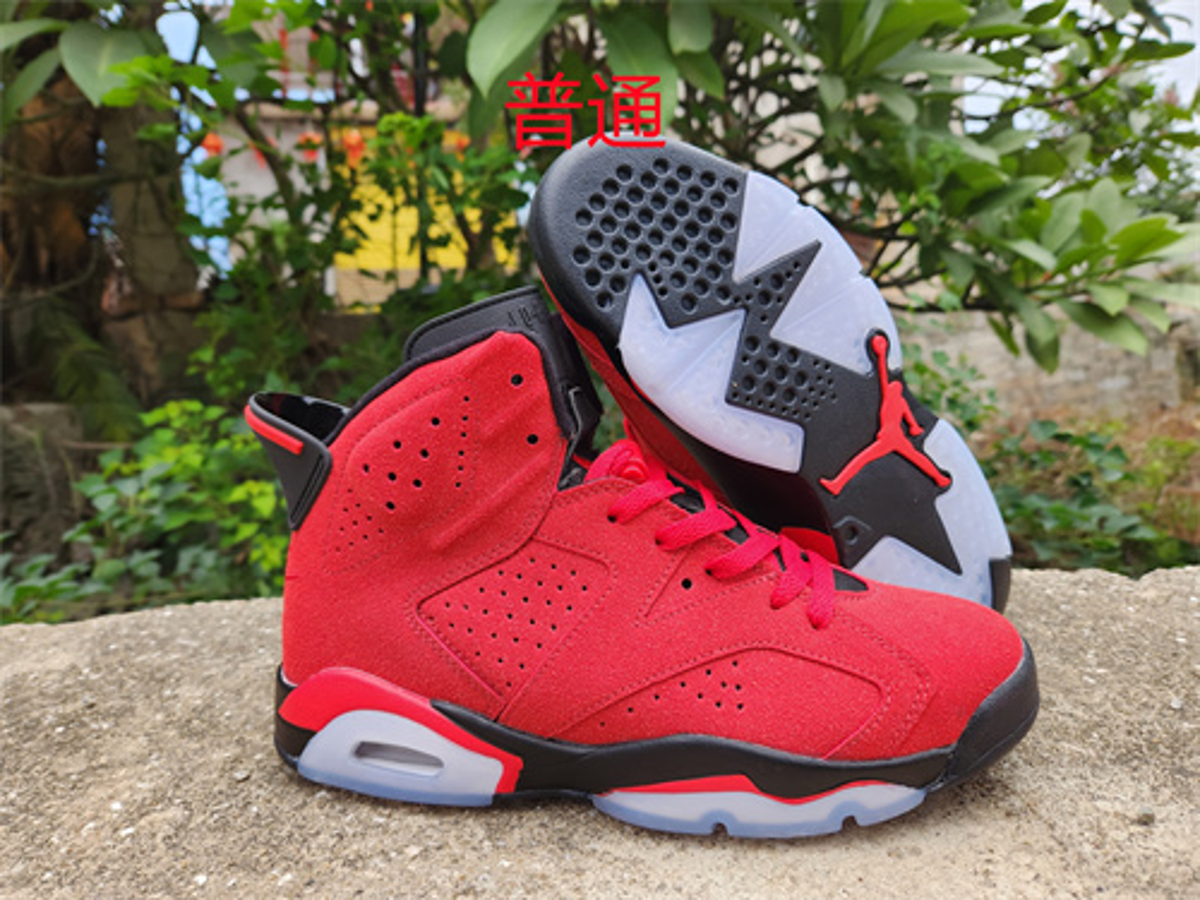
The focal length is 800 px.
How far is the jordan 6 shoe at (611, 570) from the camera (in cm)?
31.1
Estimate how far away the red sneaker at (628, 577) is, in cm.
31.1
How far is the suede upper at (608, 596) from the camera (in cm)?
31.0
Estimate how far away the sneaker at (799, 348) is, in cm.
45.5
